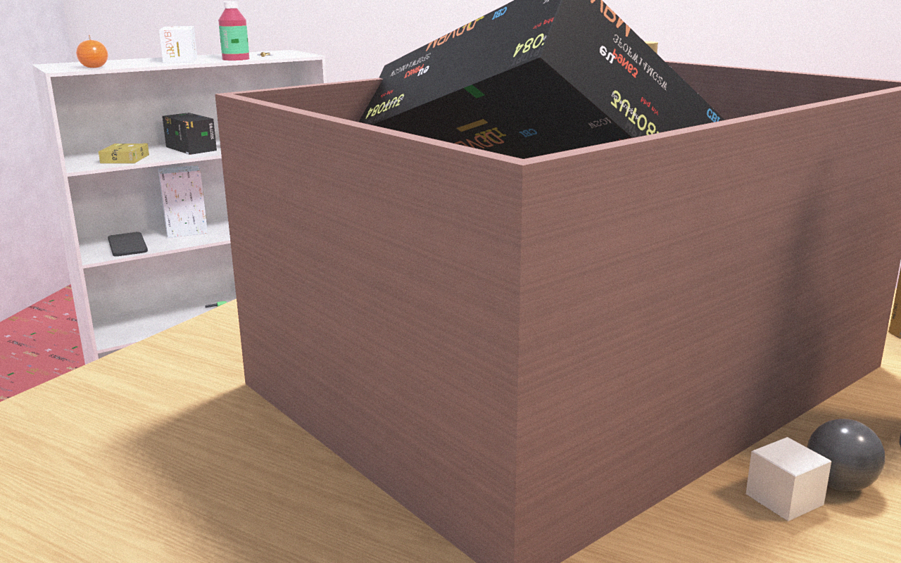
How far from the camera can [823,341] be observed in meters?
0.58

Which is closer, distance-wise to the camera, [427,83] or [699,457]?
[699,457]

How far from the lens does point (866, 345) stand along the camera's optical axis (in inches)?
24.87

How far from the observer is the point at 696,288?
459mm

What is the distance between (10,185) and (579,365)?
320.8cm

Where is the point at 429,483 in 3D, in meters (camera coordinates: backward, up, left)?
(-0.465, -0.113, 0.012)

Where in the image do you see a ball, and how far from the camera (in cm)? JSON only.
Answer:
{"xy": [849, 453], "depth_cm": 48.2}

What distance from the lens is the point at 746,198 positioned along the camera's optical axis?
46.7 cm

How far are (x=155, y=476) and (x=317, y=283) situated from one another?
0.525 ft

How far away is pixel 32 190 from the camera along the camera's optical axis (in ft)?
10.54

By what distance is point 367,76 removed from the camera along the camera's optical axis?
313.8 cm

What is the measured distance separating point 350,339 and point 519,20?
0.714 ft

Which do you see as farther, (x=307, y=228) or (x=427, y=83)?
(x=427, y=83)

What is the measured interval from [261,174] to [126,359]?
0.24m

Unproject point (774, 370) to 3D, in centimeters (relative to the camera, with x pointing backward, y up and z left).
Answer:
(-54.5, -5.8, -21.2)

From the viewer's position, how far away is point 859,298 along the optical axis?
0.60 meters

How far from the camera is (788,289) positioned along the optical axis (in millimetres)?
527

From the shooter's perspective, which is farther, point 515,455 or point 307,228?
point 307,228
